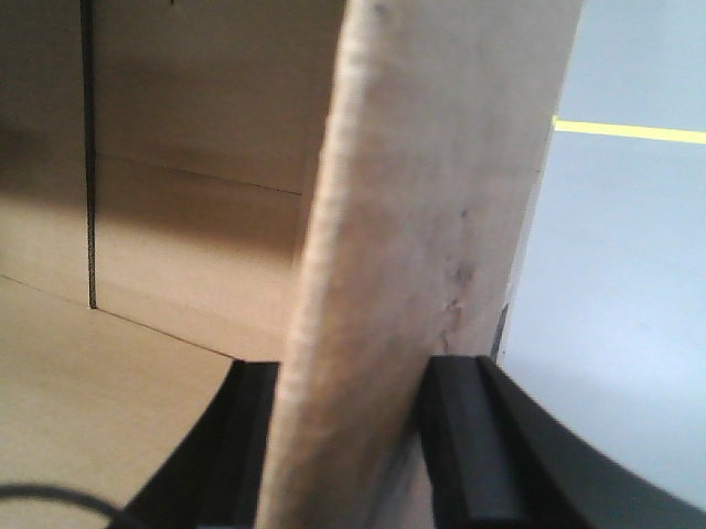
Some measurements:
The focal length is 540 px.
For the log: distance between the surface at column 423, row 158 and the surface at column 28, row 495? That's roughly 9.1 inches.
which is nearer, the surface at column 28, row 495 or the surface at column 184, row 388 The surface at column 28, row 495 is closer to the camera.
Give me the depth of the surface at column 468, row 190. Depth: 4.4 inches.
